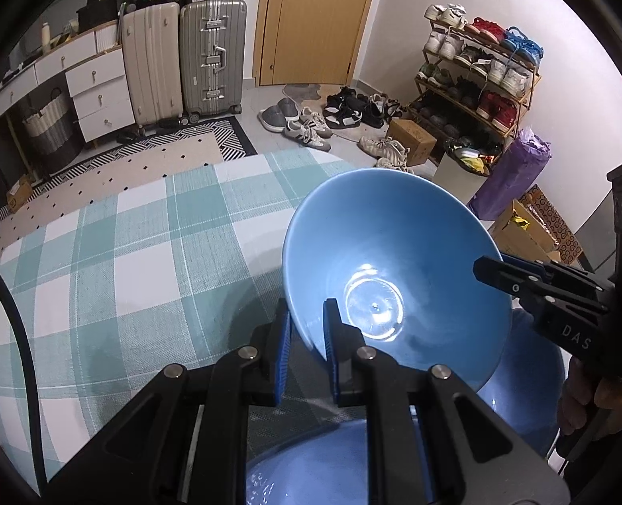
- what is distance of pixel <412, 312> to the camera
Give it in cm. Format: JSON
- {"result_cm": 21.7}
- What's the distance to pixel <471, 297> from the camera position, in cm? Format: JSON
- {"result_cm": 18.8}
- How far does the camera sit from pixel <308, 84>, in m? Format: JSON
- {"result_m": 2.148}
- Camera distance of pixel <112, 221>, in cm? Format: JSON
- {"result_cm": 27.5}
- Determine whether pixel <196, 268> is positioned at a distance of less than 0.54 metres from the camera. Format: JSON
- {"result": true}
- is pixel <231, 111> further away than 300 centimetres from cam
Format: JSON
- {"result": false}
